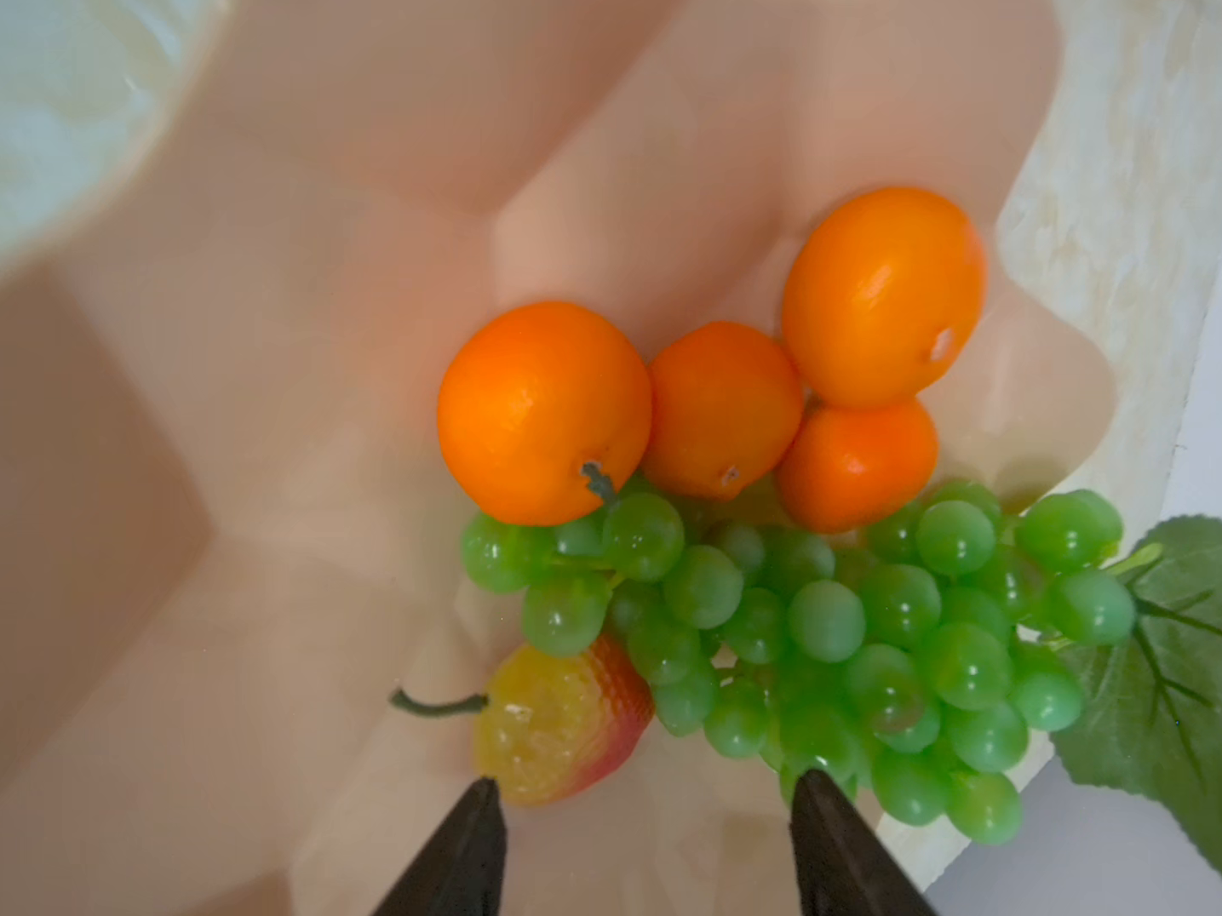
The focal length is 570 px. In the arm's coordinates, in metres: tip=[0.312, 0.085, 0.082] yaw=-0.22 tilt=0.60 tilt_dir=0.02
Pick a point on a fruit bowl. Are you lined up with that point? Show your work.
Fruit bowl: at (208, 435)
Going straight down, the gripper lands at: (552, 674)
Offset right in the picture ≈ -0.051 m
Offset up in the picture ≈ 0.057 m
Picture right, in the arm's axes = (cos(yaw), sin(yaw)) = (cos(-0.22), sin(-0.22)) = (0.976, -0.218)
Picture up, in the arm's axes = (-sin(yaw), cos(yaw)) = (0.218, 0.976)
Move = offset right × picture right + offset up × picture up = -0.051 × (0.976, -0.218) + 0.057 × (0.218, 0.976) = (-0.037, 0.067) m
Target = tip + move = (0.312, 0.085) + (-0.037, 0.067) = (0.275, 0.152) m
Length of the move = √((-0.037)² + 0.067²) = 0.077 m
Lined up (within 0.02 m)? 0.077 ≥ 0.02, so no
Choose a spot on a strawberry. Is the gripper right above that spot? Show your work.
Strawberry: at (552, 736)
Going straight down, the gripper lands at: (552, 674)
Offset right in the picture ≈ -0.002 m
Offset up in the picture ≈ -0.014 m
Picture right, in the arm's axes = (cos(yaw), sin(yaw)) = (cos(-0.22), sin(-0.22)) = (0.976, -0.218)
Picture up, in the arm's axes = (-sin(yaw), cos(yaw)) = (0.218, 0.976)
Move = offset right × picture right + offset up × picture up = -0.002 × (0.976, -0.218) + (-0.014) × (0.218, 0.976) = (-0.005, -0.013) m
Target = tip + move = (0.312, 0.085) + (-0.005, -0.013) = (0.307, 0.072) m
Length of the move = √((-0.005)² + (-0.013)²) = 0.014 m
Lined up (within 0.02 m)? 0.014 < 0.02, so yes
